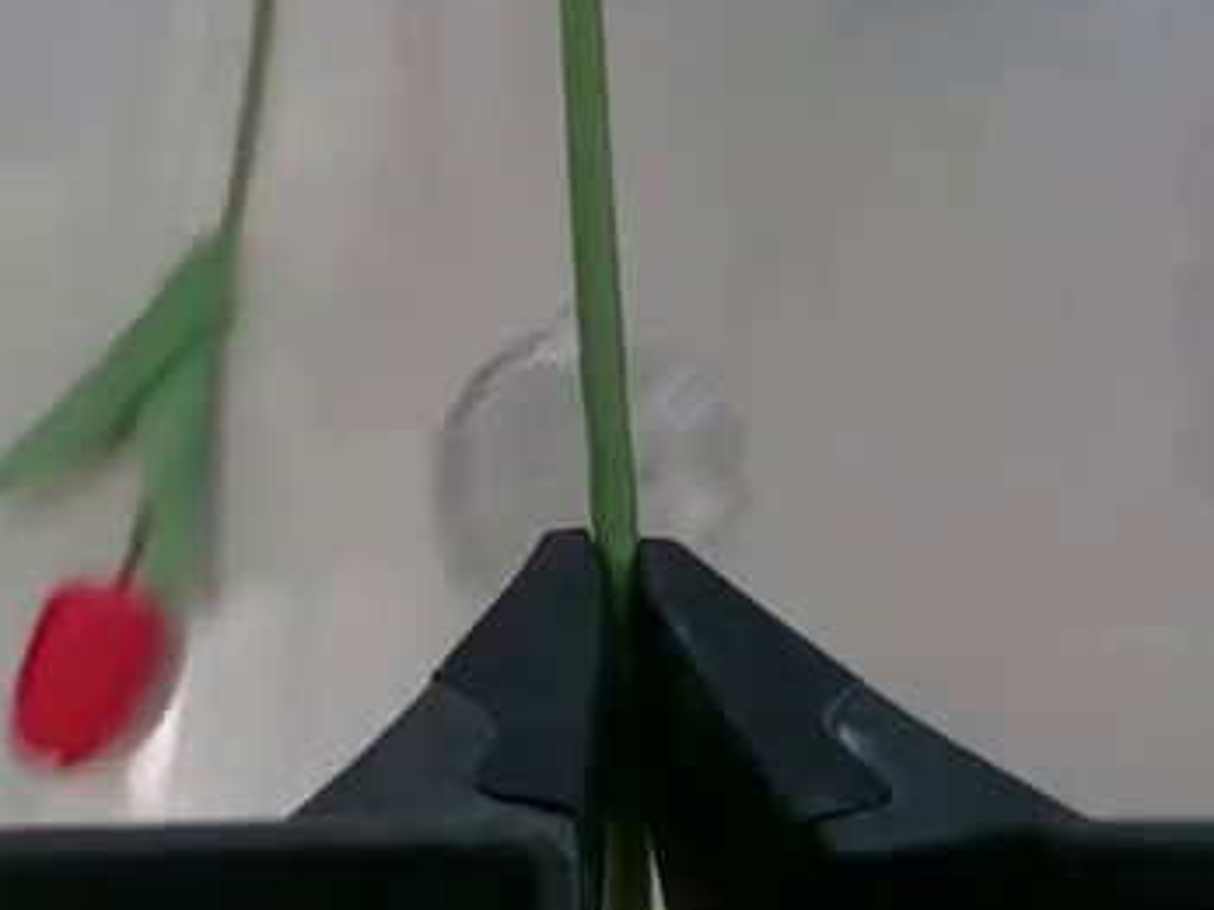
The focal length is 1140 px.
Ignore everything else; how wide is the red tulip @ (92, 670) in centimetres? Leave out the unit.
3.1
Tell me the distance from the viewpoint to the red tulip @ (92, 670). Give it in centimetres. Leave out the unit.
27.4
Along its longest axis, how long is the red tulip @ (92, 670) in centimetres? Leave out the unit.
4.5
